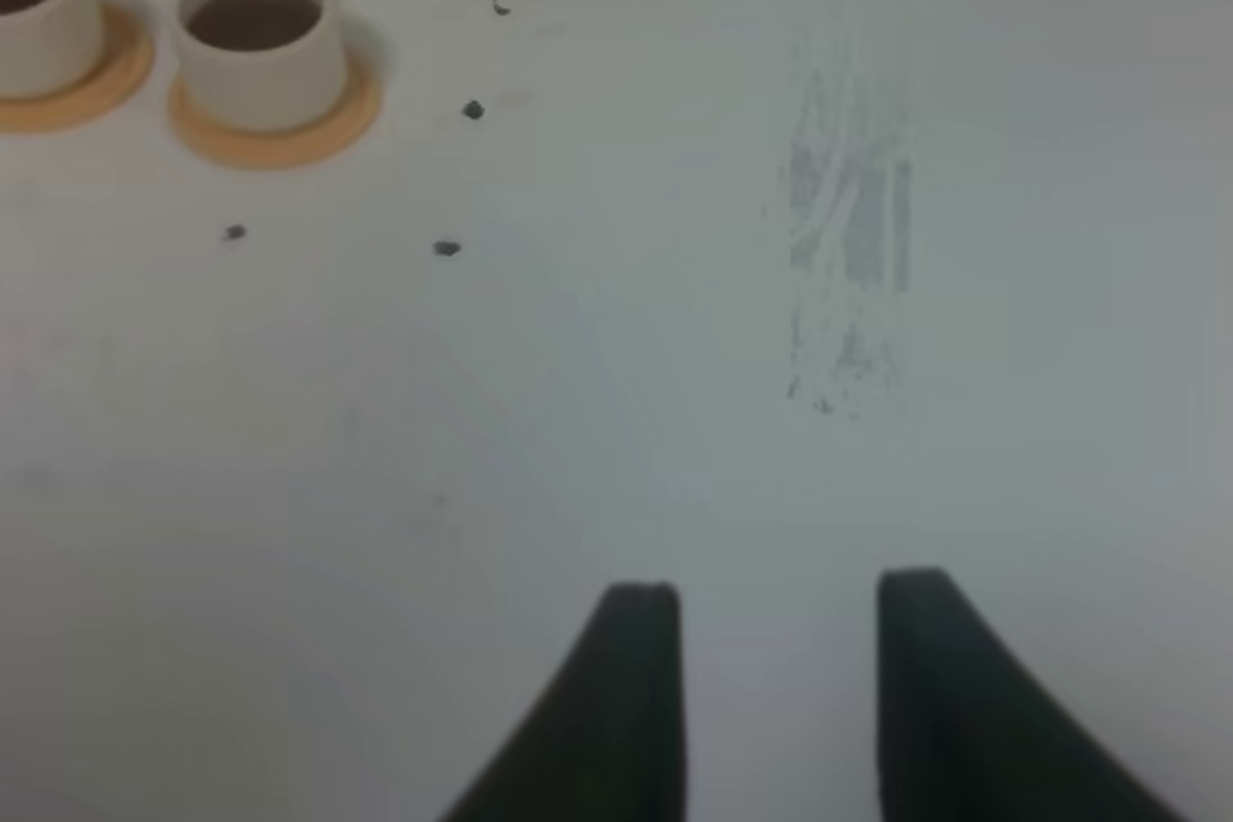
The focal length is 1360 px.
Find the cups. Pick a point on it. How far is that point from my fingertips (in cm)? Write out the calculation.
Where the fingertips would meet: at (751, 634), depth ≈ 12.0 cm
Cups: at (254, 41), depth ≈ 50.2 cm
Ahead = object depth - fingertip depth = 50.2 - 12.0 = 38.2 cm
Right of the fingertips ≈ -17.3 cm
Down from the fingertips ≈ -12.2 cm
Straight-line distance = √(ahead² + right² + down²) = √(38.2² + (-17.3)² + (-12.2)²) = 43.7 cm
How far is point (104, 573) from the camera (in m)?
0.384
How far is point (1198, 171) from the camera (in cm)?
52.7
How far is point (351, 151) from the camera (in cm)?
50.0
